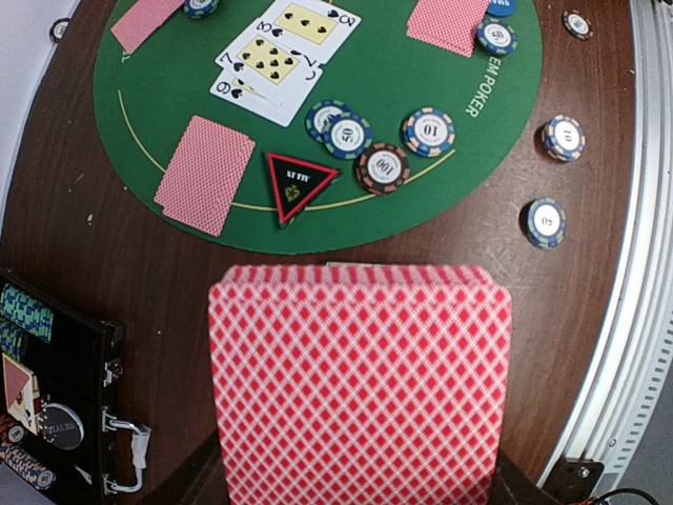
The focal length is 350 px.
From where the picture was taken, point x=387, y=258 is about 28.9 cm away.
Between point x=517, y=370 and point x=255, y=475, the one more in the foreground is point x=255, y=475.
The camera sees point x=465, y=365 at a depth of 6.5 cm.
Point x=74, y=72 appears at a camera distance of 29.6 cm.
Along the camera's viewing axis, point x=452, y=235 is 28.6 cm out.
